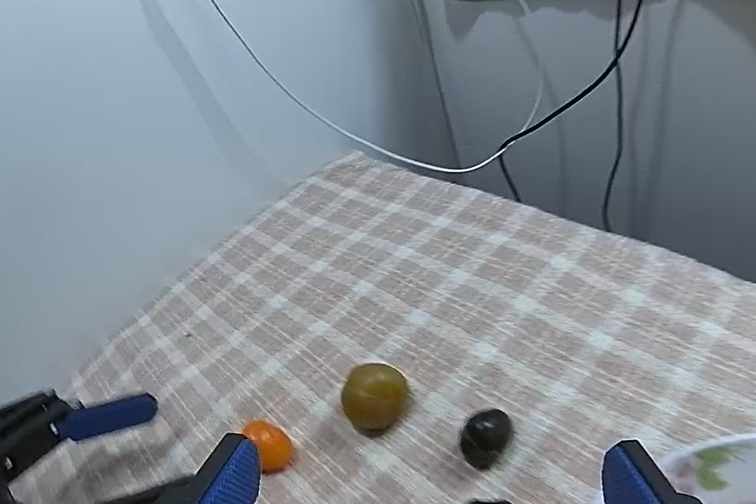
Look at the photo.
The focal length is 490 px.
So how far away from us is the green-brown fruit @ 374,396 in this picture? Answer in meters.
~0.228 m
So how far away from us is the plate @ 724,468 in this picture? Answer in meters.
~0.154 m
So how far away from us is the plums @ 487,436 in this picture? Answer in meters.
~0.202 m
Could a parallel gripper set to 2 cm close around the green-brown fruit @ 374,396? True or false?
False
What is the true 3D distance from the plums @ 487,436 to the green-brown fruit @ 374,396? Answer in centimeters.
~5.9 cm
